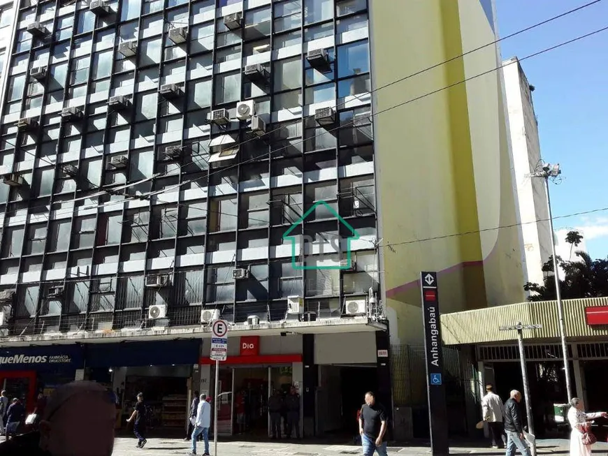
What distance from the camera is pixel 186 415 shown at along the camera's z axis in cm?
2277

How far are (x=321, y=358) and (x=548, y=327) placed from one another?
809 centimetres

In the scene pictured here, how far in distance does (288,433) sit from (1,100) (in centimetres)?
2390

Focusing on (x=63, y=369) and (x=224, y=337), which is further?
(x=63, y=369)

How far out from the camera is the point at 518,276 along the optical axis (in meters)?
34.8

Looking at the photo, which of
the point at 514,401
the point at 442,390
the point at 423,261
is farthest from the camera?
the point at 423,261

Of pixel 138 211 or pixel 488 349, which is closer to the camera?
pixel 488 349

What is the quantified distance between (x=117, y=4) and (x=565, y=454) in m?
28.5

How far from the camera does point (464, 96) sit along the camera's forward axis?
2994cm

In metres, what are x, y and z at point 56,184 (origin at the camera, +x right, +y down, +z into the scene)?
(-12.15, -2.16, 26.92)

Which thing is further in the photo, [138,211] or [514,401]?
[138,211]

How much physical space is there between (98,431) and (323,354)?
62.9ft

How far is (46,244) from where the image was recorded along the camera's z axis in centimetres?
2617

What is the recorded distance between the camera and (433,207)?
85.3 feet

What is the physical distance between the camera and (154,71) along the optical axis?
88.0ft

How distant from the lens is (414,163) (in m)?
24.7

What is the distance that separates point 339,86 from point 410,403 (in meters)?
12.8

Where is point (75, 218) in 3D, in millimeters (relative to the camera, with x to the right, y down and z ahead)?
(-10813, -431, 26016)

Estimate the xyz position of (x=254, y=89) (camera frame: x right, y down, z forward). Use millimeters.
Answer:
(-2219, -6175, 24375)

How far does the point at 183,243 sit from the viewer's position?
77.9ft

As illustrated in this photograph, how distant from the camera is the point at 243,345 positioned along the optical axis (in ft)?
70.1

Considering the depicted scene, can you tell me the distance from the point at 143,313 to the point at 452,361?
12.9m

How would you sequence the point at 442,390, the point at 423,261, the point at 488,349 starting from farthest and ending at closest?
the point at 423,261, the point at 488,349, the point at 442,390
